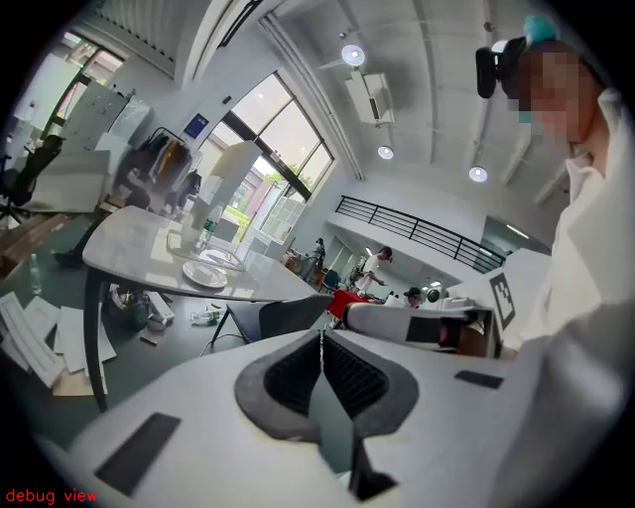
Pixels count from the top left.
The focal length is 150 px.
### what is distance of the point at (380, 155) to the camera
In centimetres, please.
about 427 centimeters

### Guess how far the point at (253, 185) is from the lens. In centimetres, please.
about 389 centimeters

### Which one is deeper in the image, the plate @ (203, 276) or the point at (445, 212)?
the point at (445, 212)

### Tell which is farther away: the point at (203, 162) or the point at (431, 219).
the point at (431, 219)

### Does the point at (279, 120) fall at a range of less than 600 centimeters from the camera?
yes

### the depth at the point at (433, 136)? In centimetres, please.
about 331 centimeters

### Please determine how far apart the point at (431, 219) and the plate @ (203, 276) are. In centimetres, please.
about 560 centimeters

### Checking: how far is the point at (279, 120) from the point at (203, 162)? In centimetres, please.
about 229 centimeters

